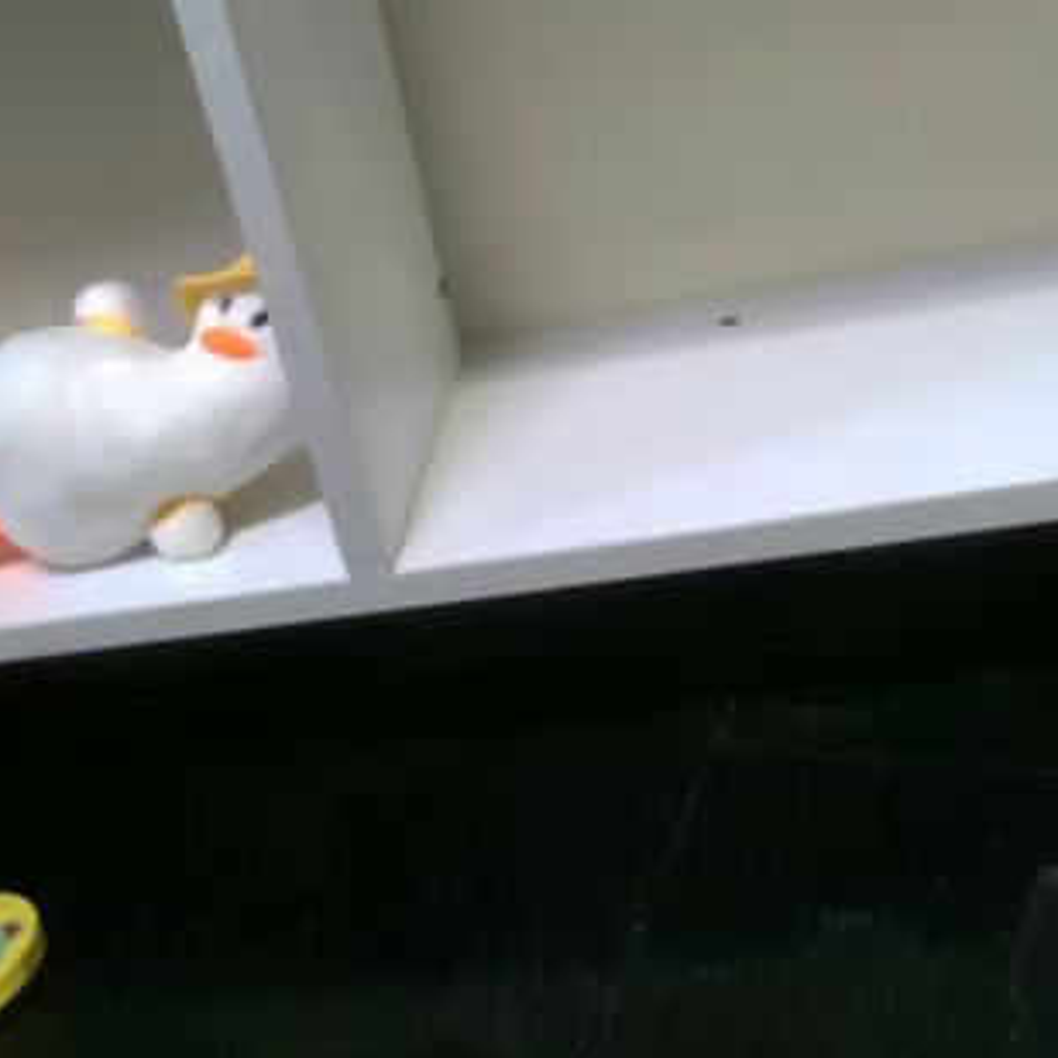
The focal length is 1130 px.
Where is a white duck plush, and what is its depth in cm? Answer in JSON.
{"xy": [121, 431], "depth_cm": 33.4}
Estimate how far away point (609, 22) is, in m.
0.42
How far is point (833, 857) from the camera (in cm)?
31.0
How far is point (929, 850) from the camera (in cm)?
30.5
